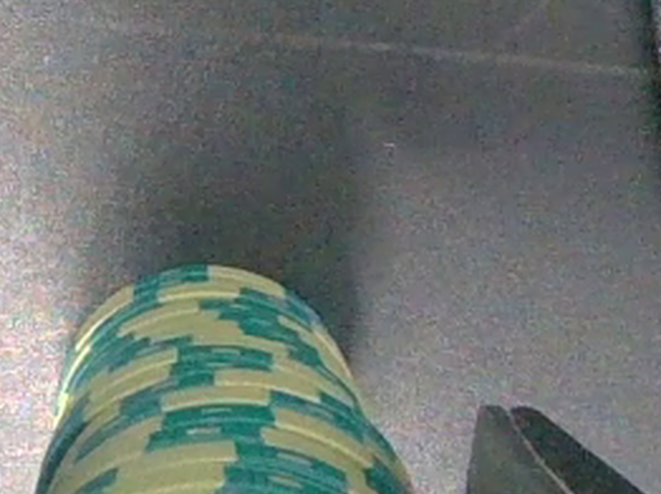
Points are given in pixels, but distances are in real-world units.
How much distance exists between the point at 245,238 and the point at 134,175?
0.02 m

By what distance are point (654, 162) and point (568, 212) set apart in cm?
1.3

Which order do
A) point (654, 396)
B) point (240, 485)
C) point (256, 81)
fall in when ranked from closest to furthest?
point (240, 485) < point (256, 81) < point (654, 396)

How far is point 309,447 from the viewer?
0.296ft

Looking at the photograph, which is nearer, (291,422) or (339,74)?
(291,422)

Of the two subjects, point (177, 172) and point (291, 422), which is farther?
point (177, 172)

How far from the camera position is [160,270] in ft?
0.44

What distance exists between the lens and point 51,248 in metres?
0.13

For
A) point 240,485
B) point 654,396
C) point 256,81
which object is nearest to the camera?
point 240,485

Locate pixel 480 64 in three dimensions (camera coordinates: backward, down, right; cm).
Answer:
(-12.8, -2.4, 1.9)

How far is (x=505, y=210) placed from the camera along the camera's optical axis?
135 mm

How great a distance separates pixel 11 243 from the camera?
12.9 cm

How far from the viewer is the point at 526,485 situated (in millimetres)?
83

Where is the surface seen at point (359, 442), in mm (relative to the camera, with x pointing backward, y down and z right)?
(-96, 18, 2)

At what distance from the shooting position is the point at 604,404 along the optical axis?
14.7 centimetres

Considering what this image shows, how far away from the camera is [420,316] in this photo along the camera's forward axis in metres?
0.14

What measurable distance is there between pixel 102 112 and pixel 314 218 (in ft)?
0.10

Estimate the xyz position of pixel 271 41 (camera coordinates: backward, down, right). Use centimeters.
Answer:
(-12.4, -2.6, -0.8)

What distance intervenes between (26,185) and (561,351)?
7.6 cm

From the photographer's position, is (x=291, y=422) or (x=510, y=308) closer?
(x=291, y=422)

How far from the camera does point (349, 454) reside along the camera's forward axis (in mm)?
93

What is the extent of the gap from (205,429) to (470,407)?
63 millimetres

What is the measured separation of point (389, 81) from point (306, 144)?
0.01 meters
